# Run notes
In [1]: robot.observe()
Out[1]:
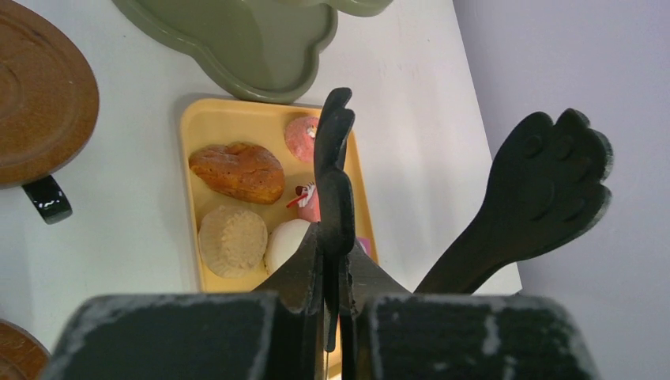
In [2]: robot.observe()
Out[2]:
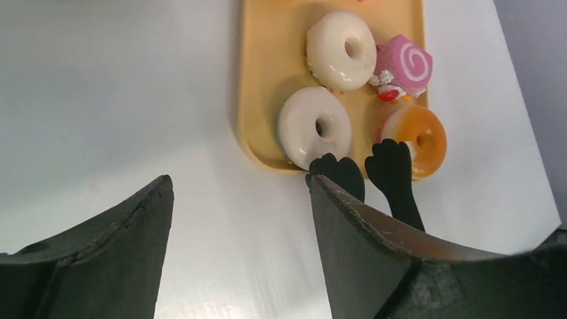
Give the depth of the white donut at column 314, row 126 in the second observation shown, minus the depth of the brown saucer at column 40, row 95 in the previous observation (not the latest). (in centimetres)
8.0
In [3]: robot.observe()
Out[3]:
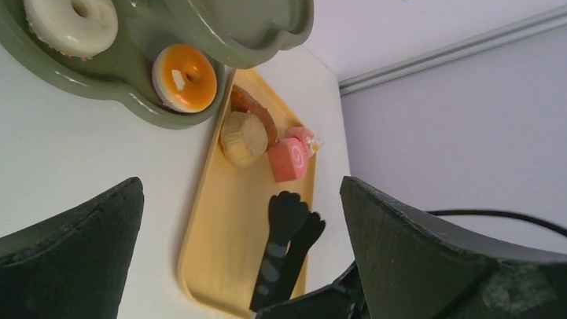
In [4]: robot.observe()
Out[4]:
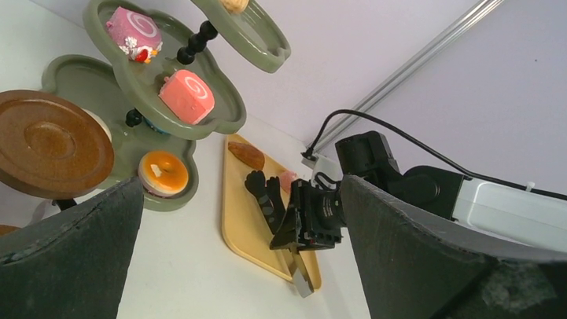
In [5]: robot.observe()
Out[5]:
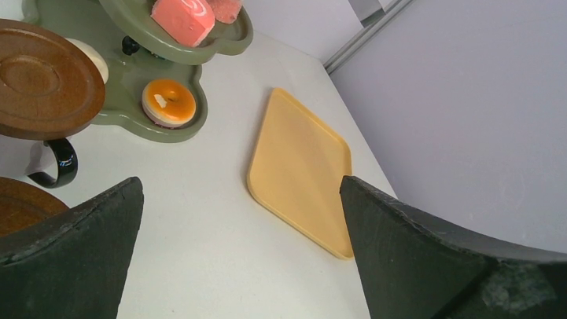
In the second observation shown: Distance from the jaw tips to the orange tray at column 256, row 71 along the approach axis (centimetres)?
14.1
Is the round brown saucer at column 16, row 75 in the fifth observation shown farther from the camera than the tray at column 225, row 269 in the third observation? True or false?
False
